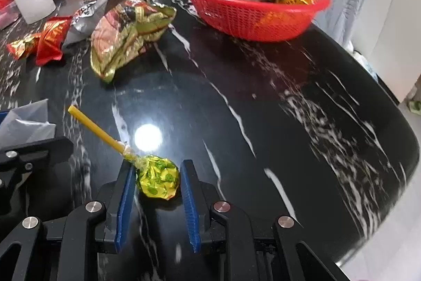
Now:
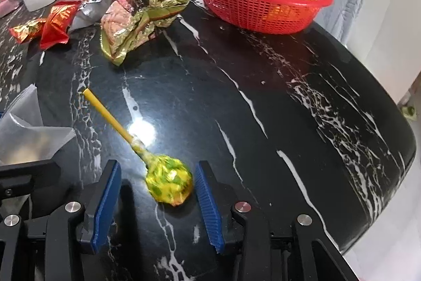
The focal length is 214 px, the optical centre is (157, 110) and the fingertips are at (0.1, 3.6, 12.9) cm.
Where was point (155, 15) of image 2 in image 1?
[143, 30]
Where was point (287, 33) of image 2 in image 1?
[283, 40]
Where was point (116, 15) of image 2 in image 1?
[104, 32]
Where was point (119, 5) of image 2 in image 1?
[106, 21]
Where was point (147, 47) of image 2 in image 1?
[138, 61]
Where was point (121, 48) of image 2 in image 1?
[110, 65]
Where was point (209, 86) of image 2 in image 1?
[198, 103]
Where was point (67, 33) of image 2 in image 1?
[60, 49]
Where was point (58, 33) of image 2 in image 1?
[52, 50]
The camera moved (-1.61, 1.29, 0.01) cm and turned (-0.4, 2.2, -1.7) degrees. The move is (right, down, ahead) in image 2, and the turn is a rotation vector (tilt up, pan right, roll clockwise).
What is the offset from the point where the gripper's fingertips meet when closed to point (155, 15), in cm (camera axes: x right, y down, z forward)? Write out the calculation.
Match in image 1: (143, 30)
Lens distortion: small
Corrected for the turn = (143, 30) rotated by (0.4, -2.2, 1.7) degrees = (137, 28)
Shift in x = 137 − 155 = -18 px
Pixels from centre = 137 − 157 = -20 px
Depth = (focal length × move right − pixels from centre × move ahead) ÷ shift = (214 × (-1.61) − (-20) × 0.01) ÷ (-18) = (-344.54 − (-0.2)) ÷ (-18) = -344.34 ÷ (-18) = 19.1 cm
Right of the camera ≈ -0.2 cm
Down from the camera ≈ -9.1 cm
Offset = (right, down, depth) − fingertips = (-0.2, -9.1, 19.1) − (0.1, 3.6, 12.9) = (-0.3, -12.7, 6.2) cm
Between the fingers? no
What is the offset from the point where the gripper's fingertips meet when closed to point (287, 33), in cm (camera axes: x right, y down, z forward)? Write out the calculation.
Match in image 1: (283, 40)
Lens distortion: too large to triangulate
Depth by eye ≈ 18.5 cm
Right of the camera ≈ 13.7 cm
Down from the camera ≈ -8.0 cm
Offset = (right, down, depth) − fingertips = (13.7, -8.0, 18.5) − (0.1, 3.6, 12.9) = (13.6, -11.6, 5.6) cm
Between the fingers? no
